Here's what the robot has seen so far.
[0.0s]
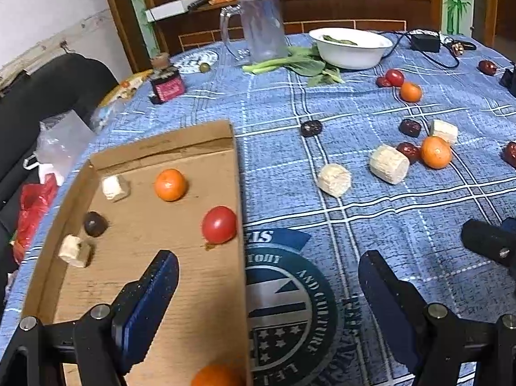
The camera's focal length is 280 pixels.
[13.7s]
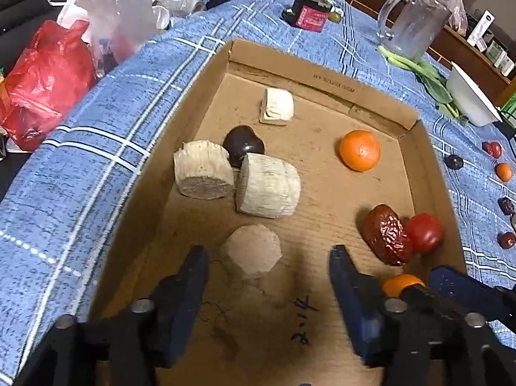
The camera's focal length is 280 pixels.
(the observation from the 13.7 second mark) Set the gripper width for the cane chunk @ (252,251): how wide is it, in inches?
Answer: roughly 1.0 inches
